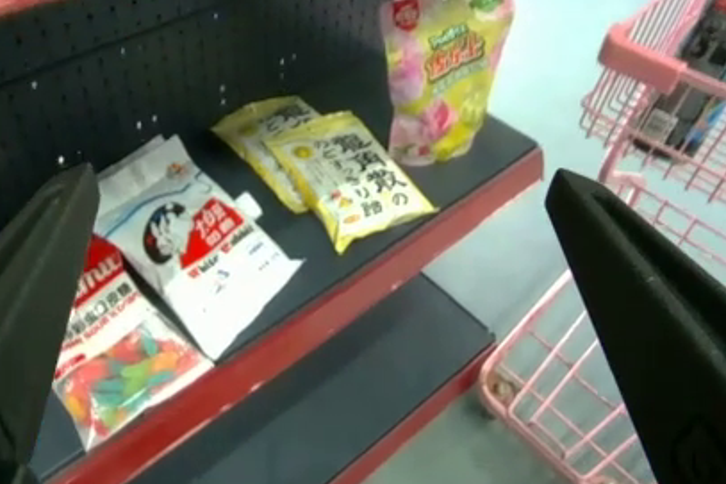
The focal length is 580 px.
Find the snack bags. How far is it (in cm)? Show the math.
Location: (186, 238)
Edge pixels: (116, 165), (258, 313)
Size in the image = sqrt((258 - 116)**2 + (313 - 165)**2) = 205 px
Actual size ~ 21.9 cm
Depth = focal length * actual size / size in the image = 580 * 21.9 / 205 = 62.0 cm
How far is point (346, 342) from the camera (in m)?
0.991
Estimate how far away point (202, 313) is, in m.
0.551
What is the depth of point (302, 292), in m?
0.588
